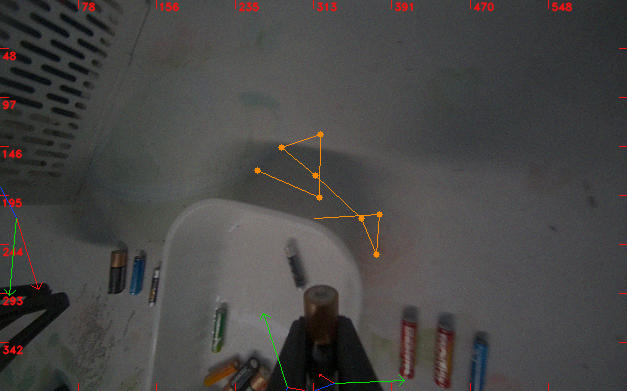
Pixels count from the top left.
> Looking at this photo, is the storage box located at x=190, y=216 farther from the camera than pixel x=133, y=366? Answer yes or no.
no
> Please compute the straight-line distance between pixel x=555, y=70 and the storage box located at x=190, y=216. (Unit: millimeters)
325 mm
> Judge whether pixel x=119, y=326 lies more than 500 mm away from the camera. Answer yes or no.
no
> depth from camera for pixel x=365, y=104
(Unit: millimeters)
213 mm
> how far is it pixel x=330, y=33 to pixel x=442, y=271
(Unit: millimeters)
240 mm
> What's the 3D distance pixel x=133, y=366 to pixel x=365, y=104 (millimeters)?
408 mm
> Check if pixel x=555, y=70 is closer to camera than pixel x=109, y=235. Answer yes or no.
yes
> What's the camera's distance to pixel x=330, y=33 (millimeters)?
221 mm
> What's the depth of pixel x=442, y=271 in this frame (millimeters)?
200 mm
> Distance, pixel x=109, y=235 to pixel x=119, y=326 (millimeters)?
112 mm
